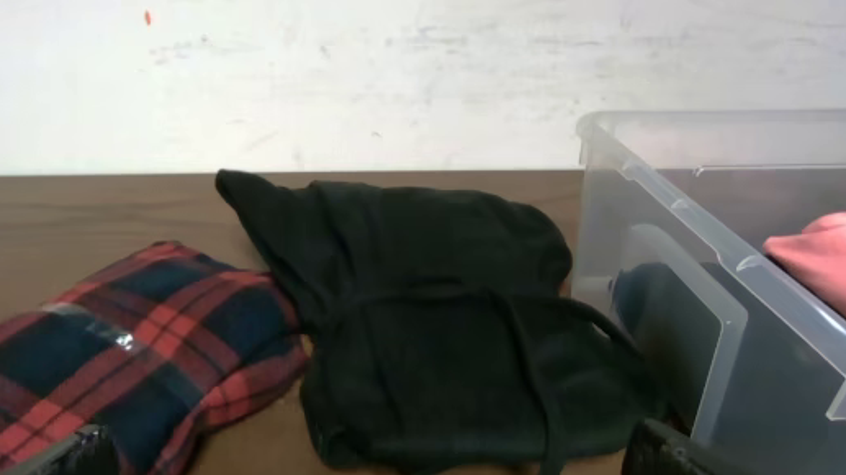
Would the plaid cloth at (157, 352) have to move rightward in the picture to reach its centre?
yes
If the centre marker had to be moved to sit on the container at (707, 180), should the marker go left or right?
right
